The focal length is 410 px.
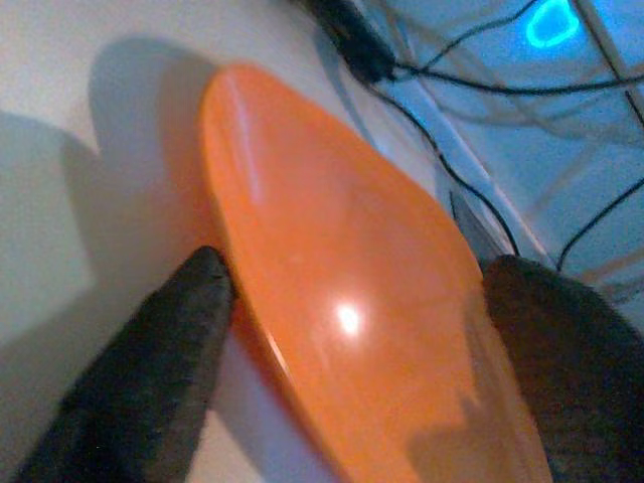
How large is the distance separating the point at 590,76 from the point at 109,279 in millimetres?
517

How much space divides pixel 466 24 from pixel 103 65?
40.3 cm

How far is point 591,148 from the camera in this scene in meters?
0.459

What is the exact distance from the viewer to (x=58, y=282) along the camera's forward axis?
87 millimetres

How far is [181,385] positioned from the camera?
2.53 inches

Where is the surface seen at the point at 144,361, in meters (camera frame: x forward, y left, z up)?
(0.061, 0.028, -0.018)

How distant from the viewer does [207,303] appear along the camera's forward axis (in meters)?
0.078

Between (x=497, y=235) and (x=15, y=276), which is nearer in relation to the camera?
(x=15, y=276)

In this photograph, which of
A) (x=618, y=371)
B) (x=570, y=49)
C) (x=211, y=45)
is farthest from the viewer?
(x=570, y=49)

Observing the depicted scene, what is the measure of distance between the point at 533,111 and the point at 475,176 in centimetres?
9.5

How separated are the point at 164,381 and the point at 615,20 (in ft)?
1.744

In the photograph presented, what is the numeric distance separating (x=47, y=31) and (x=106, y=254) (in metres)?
0.072

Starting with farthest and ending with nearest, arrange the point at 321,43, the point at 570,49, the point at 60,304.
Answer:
the point at 570,49 → the point at 321,43 → the point at 60,304

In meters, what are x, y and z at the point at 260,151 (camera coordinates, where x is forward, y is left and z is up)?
(0.147, 0.024, 0.034)

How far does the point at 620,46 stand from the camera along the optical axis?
418 mm

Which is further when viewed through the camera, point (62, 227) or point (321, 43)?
point (321, 43)

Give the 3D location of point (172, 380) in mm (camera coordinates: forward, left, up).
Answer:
(63, 24, -21)

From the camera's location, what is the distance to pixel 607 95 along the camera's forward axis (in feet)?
1.399

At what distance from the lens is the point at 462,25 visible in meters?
0.419

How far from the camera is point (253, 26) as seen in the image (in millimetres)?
235

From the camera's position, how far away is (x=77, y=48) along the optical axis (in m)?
0.121

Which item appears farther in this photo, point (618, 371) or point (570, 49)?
point (570, 49)

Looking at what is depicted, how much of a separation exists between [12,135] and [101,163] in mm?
20
